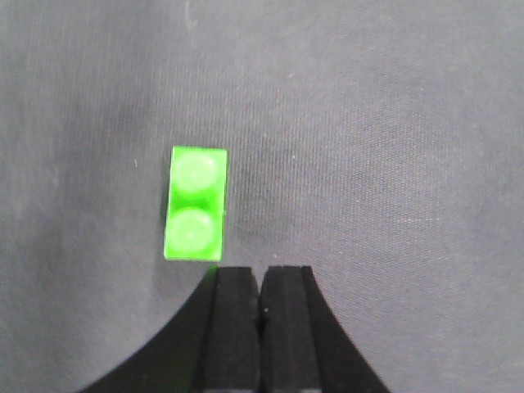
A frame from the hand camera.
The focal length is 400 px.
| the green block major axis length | 6.1 cm. |
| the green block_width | 3.0 cm. |
